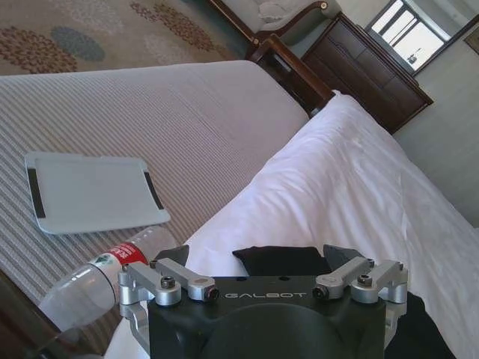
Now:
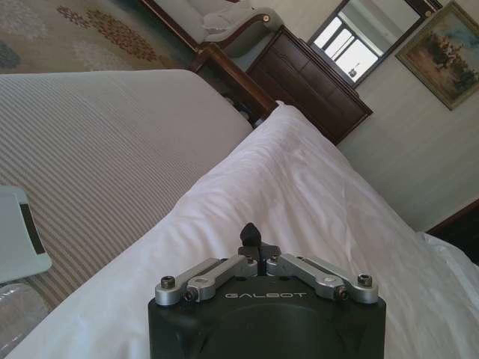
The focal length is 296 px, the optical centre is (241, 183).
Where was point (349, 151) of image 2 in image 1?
[405, 141]
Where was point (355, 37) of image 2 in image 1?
[417, 20]
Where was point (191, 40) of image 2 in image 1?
[247, 30]
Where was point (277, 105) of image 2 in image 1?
[333, 94]
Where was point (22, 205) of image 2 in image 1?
[145, 173]
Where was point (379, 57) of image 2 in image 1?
[444, 42]
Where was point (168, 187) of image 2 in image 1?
[241, 166]
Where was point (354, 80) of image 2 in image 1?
[414, 67]
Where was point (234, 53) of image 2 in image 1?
[289, 41]
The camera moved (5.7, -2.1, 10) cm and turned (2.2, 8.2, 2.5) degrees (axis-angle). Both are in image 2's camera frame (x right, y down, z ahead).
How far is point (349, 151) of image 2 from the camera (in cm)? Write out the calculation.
Match in image 1: (405, 141)
Lens distortion: small
Without the rotation = (405, 141) rotated by (-2.2, -8.2, -2.5) degrees = (351, 149)
Shift in x = 351 - 349 = 2 px, too small to triangulate
Estimated depth ≈ 336.6 cm
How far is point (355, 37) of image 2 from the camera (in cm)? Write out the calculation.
Match in image 1: (417, 20)
Lens distortion: small
Without the rotation = (417, 20) rotated by (-2.2, -8.2, -2.5) degrees = (355, 39)
Shift in y = 39 - 37 = 2 px, too small to triangulate
Estimated depth ≈ 293.6 cm
